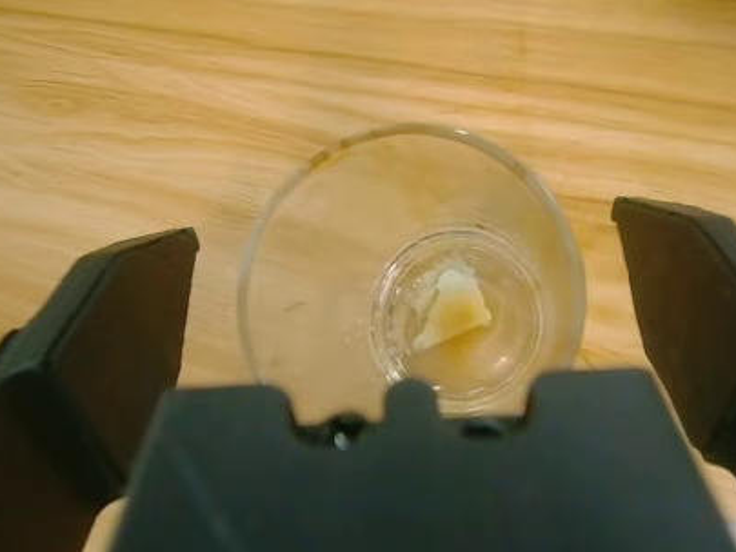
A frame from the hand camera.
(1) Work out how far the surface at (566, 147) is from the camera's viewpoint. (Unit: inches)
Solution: Approximately 7.2 inches
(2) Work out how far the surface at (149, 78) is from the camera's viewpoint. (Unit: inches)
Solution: Approximately 9.9 inches
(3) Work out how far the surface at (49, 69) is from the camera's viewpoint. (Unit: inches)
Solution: Approximately 10.7 inches
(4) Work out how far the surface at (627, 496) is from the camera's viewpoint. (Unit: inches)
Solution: Approximately 1.8 inches
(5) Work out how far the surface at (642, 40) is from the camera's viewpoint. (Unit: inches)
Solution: Approximately 7.1 inches
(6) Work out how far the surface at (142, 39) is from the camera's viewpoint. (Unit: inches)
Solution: Approximately 10.1 inches
